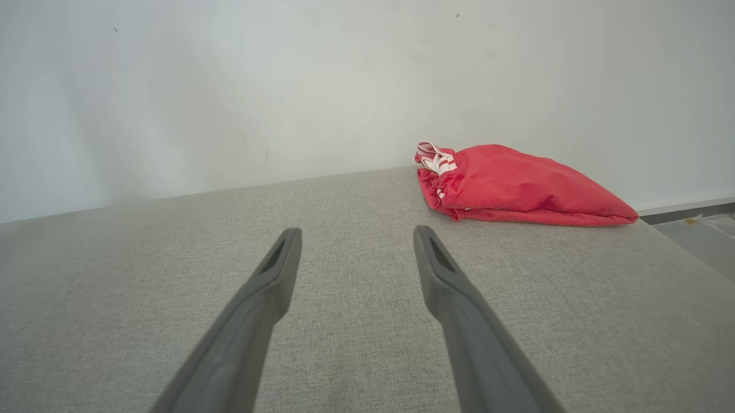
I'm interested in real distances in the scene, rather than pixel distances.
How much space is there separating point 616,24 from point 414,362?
0.70 metres

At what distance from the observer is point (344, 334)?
0.20m

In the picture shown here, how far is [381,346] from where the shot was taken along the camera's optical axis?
19.3 centimetres

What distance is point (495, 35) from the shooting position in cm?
49.0

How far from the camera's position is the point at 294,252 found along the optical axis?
0.10 meters

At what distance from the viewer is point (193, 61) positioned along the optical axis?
1.552ft

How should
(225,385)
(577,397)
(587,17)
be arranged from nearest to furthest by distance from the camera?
(225,385)
(577,397)
(587,17)

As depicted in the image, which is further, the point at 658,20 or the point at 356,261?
the point at 658,20

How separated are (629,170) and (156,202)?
973mm

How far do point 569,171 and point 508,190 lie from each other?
0.385ft

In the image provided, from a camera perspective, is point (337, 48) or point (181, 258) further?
point (337, 48)

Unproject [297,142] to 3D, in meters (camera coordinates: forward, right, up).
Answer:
(0.562, -0.144, 0.171)

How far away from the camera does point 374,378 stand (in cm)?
17.7

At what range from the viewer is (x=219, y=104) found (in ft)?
1.68

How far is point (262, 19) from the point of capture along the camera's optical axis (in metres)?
0.45

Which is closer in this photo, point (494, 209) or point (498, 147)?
point (494, 209)

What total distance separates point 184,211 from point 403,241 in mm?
294

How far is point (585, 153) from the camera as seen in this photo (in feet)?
2.04

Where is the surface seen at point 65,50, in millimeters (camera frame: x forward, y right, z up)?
(443, -518, 302)

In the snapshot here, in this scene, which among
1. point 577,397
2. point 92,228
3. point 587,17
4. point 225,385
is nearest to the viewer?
point 225,385

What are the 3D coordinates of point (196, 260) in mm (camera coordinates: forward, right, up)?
(274, -170, -32)

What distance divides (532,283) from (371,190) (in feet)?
0.72

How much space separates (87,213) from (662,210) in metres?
1.25
